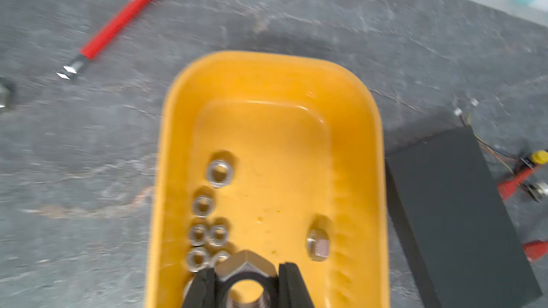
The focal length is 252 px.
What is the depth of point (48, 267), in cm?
21.6
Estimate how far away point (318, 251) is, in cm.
21.8
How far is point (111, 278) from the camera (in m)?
0.220
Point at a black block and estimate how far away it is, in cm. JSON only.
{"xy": [453, 224], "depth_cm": 23.4}
